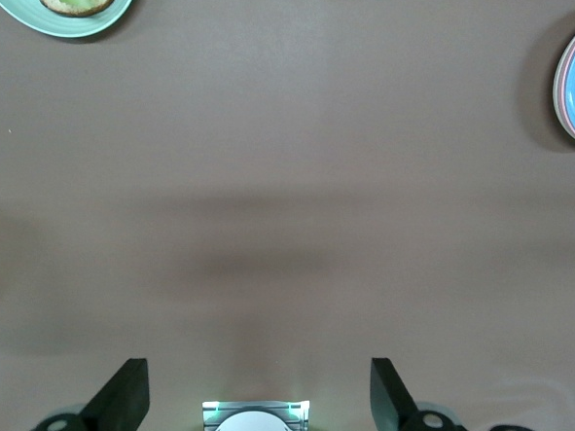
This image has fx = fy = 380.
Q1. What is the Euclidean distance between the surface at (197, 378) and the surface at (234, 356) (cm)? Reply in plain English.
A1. The real-world distance between the surface at (197, 378) and the surface at (234, 356) is approximately 8.1 centimeters.

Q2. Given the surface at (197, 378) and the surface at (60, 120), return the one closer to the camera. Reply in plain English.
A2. Of the surface at (197, 378) and the surface at (60, 120), the one in front from the camera's view is the surface at (60, 120).

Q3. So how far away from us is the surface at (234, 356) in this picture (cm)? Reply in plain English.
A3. From the viewpoint of this photo, the surface at (234, 356) is 64.7 centimeters away.

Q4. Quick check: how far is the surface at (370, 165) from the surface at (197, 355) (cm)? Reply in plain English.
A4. Taking depth into account, the surface at (370, 165) and the surface at (197, 355) are 42.8 centimeters apart.

